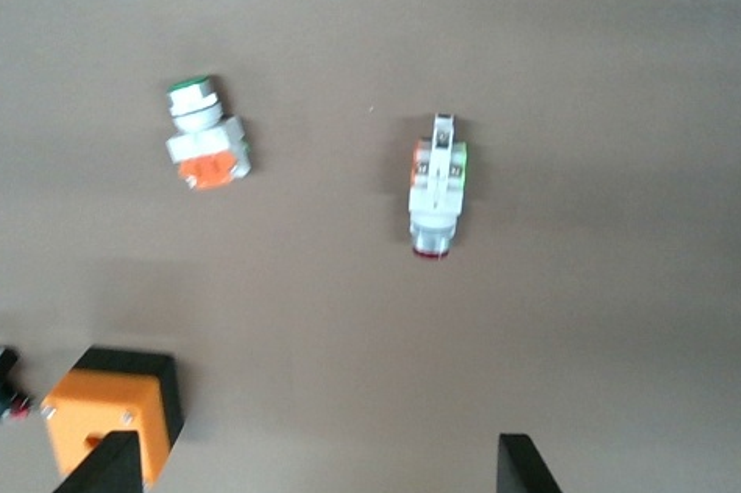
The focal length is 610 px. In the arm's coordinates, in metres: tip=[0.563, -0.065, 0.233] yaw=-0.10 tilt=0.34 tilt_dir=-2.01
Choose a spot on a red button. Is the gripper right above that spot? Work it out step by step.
Red button: at (436, 184)
Where the gripper would land: (384, 186)
Gap right in the picture ≈ 0.032 m
Gap up in the picture ≈ 0.014 m
Picture right, in the arm's axes = (cos(yaw), sin(yaw)) = (cos(-0.10), sin(-0.10)) = (0.995, -0.100)
Picture up, in the arm's axes = (-sin(yaw), cos(yaw)) = (0.100, 0.995)
Move = gap right × picture right + gap up × picture up = 0.032 × (0.995, -0.100) + 0.014 × (0.100, 0.995) = (0.033, 0.011) m
Goal = tip + move = (0.563, -0.065) + (0.033, 0.011) = (0.596, -0.054) m
Length of the move = √(0.033² + 0.011²) = 0.035 m
Lined up (within 0.02 m)? 0.035 ≥ 0.02, so no
